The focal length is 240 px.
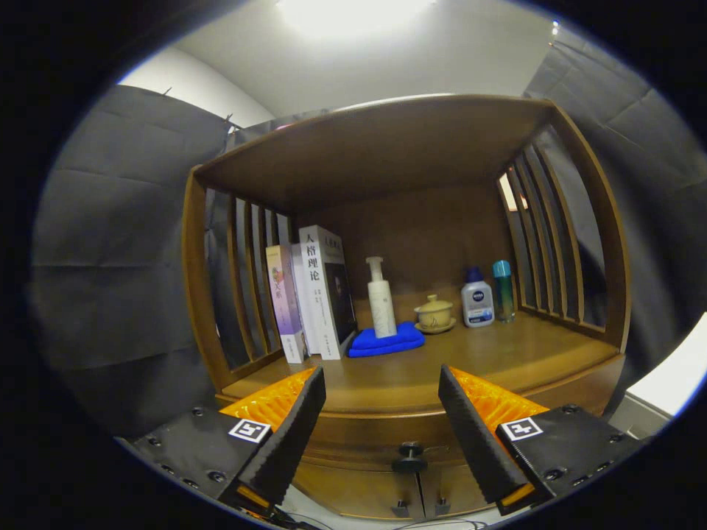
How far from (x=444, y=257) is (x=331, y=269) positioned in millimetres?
269

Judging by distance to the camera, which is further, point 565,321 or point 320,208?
point 320,208

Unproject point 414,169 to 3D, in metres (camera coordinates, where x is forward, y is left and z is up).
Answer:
(0.420, -0.111, 0.212)

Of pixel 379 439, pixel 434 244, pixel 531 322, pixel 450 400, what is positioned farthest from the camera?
pixel 434 244

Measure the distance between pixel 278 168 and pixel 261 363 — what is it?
0.377m

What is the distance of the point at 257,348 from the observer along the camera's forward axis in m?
0.391

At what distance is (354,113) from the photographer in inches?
9.12

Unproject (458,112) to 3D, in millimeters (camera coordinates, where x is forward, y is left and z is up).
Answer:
(226, -124, 228)

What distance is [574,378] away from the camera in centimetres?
14.2

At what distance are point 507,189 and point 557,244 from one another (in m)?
0.238

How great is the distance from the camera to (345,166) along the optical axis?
381mm

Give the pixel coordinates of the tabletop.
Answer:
(498, 361)

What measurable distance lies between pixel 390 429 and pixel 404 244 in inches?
17.79

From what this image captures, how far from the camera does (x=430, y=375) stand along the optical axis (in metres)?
0.267

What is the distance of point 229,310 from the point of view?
895 millimetres

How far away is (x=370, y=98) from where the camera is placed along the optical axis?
78.03 inches

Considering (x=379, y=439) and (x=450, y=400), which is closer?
(x=450, y=400)

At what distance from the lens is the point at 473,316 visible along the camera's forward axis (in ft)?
1.397
